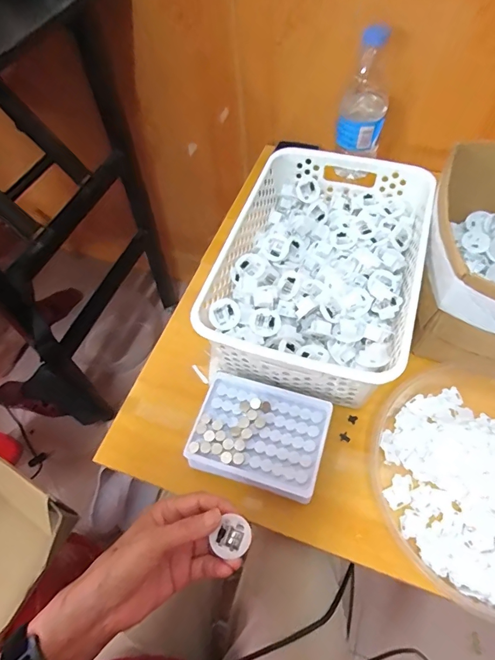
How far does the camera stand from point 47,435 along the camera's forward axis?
3.193 ft

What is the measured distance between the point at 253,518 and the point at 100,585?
0.16 meters

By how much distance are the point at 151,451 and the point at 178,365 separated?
10.5 centimetres

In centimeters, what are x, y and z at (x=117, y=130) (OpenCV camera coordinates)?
(-24.7, -37.9, 78.2)

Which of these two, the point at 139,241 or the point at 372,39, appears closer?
the point at 372,39

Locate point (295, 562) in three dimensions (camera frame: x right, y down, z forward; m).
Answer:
(0.049, 0.236, 0.418)

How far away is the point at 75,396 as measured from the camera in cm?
99.6

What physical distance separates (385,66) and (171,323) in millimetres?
478

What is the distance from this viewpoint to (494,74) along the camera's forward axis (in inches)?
21.67

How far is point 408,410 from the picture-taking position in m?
0.45

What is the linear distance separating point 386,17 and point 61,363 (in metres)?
0.89

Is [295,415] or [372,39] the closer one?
[295,415]

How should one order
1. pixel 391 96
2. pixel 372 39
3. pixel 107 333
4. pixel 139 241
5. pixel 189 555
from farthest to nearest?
pixel 107 333
pixel 139 241
pixel 391 96
pixel 372 39
pixel 189 555

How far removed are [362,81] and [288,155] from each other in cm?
15.8

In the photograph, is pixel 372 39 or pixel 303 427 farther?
pixel 372 39

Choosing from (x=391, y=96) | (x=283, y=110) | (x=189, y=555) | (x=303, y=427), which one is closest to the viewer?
(x=189, y=555)

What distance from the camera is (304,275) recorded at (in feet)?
1.54

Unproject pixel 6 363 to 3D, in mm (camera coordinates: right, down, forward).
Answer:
(-609, 84, 1037)

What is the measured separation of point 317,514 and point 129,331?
902mm

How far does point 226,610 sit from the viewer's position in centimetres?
46.1

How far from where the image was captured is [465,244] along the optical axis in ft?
1.68

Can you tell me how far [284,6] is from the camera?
575 millimetres

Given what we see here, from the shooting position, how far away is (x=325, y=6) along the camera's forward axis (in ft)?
1.84
